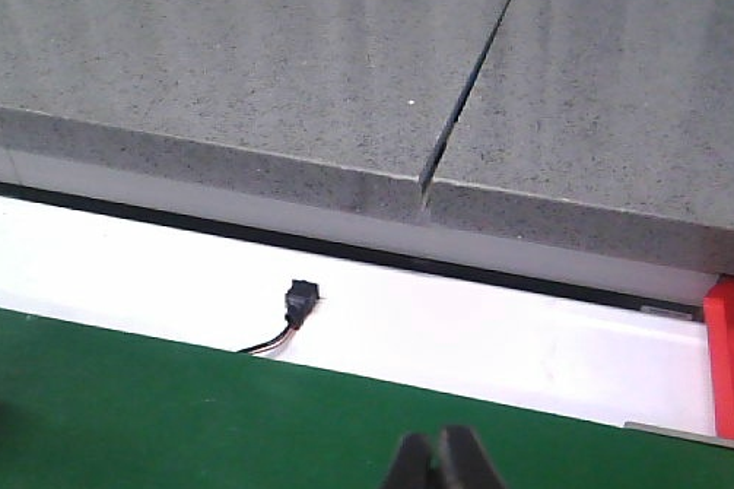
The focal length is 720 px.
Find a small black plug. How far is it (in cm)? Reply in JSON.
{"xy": [304, 294], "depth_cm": 53.6}
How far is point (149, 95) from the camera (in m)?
0.577
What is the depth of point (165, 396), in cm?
38.6
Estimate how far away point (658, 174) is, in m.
0.525
